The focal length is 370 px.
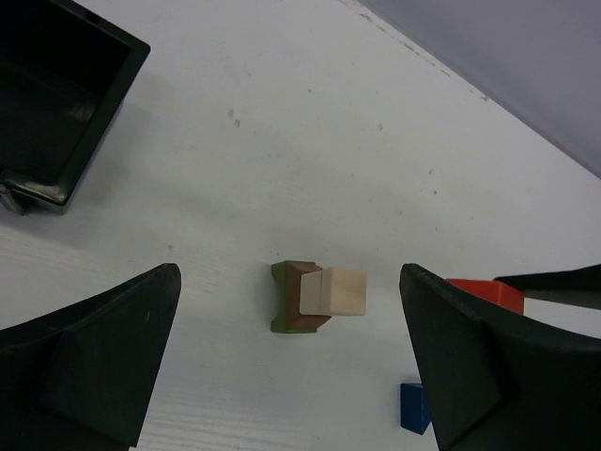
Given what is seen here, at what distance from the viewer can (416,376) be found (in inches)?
15.24

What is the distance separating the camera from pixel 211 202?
1.033 ft

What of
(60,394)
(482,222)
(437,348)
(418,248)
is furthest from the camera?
(482,222)

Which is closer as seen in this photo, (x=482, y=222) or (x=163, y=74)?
(x=163, y=74)

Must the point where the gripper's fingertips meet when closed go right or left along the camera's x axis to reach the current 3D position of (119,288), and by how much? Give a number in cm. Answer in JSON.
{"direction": "left", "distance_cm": 4.9}

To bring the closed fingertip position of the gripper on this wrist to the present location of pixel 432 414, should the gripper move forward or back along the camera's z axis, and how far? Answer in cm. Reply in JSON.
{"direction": "back", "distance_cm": 3.3}

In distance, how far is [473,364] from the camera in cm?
8.5

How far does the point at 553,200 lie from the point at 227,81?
0.56 m

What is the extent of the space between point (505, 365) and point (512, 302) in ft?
0.40

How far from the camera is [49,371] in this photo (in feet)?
0.24

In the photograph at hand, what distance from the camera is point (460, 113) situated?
1.716ft

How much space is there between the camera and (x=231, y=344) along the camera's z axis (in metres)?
0.30

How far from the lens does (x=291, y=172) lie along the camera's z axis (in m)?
0.36

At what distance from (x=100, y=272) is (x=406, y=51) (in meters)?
0.45

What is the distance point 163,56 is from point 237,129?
8.7 centimetres

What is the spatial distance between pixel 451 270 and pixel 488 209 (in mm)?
126

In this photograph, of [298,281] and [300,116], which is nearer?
[298,281]

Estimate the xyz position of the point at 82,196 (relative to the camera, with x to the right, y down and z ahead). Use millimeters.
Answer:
(-165, -23, 267)

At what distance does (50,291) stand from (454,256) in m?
0.41

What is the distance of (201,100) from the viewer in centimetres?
32.9

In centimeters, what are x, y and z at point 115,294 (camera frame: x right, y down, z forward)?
(-5.6, 1.9, 10.7)

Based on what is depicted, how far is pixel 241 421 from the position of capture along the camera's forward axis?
29.0 centimetres

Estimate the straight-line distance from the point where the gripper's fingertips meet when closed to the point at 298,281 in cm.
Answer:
13.7

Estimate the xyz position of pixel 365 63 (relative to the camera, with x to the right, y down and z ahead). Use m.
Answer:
(0.073, -0.202, 0.446)

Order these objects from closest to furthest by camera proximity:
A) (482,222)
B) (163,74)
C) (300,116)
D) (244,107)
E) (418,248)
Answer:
(163,74) → (244,107) → (300,116) → (418,248) → (482,222)

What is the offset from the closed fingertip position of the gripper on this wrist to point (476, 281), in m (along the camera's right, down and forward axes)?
(0.093, 0.002, 0.033)

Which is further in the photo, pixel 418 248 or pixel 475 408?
pixel 418 248
